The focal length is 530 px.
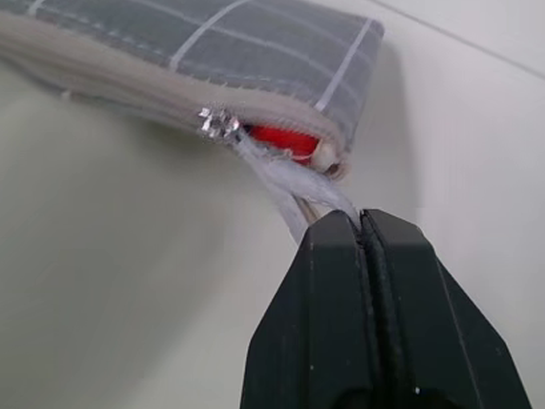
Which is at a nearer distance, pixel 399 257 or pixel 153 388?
pixel 399 257

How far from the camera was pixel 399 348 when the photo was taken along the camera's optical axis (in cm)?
6.1

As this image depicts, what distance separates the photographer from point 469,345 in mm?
62

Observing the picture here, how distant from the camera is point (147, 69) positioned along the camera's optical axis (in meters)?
0.145

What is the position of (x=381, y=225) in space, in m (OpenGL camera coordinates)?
(0.017, -0.003, -0.083)

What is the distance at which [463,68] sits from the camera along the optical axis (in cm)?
24.7

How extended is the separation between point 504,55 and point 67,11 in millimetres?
203

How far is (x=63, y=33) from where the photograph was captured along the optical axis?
0.155 metres

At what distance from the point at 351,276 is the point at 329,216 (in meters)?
0.019

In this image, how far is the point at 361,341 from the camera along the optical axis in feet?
0.200

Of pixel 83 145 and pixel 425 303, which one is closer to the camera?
pixel 425 303

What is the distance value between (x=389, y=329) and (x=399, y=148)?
0.165 meters

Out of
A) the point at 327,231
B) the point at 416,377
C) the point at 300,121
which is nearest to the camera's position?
the point at 416,377

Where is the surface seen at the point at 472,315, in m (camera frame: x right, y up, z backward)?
(0.025, -0.014, -0.066)

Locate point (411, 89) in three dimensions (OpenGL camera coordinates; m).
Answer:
(0.064, 0.053, -0.237)

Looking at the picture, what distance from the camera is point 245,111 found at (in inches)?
5.42

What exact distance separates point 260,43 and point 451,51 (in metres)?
0.130

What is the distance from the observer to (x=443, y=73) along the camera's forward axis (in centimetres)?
24.5

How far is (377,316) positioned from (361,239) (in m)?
0.018

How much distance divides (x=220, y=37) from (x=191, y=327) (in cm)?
9.3

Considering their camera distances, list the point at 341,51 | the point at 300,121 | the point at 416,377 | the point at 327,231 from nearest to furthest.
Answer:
the point at 416,377 → the point at 327,231 → the point at 300,121 → the point at 341,51

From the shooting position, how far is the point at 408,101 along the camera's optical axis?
0.233 metres

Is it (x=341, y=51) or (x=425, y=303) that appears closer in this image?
(x=425, y=303)
